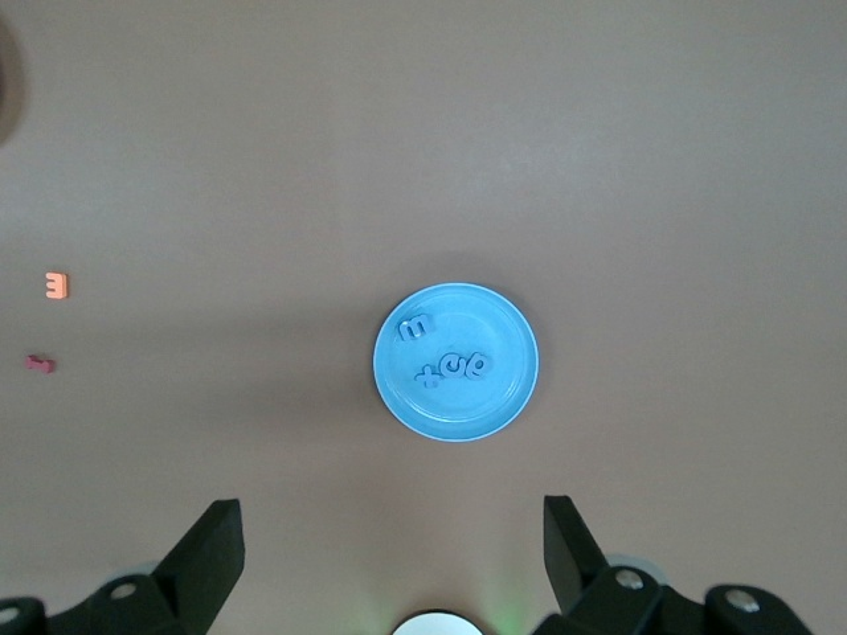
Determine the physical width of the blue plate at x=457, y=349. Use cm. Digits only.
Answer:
19.7
